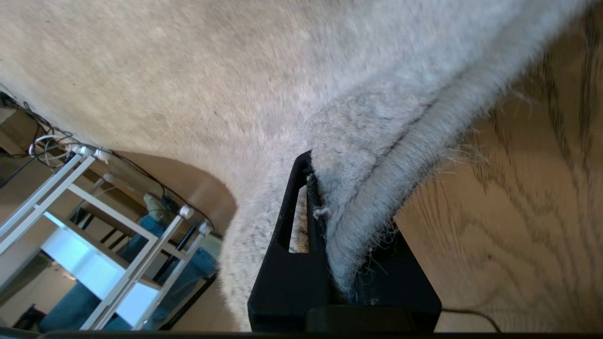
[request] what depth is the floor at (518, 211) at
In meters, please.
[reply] 0.243 m
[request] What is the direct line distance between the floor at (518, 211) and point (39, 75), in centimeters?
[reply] 90.8 cm
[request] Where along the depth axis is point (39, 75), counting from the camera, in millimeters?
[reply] 664 mm
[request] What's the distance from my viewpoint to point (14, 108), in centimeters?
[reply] 120.3 cm
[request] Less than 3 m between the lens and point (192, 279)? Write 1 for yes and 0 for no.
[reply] 1
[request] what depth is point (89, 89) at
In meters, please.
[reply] 0.564 m
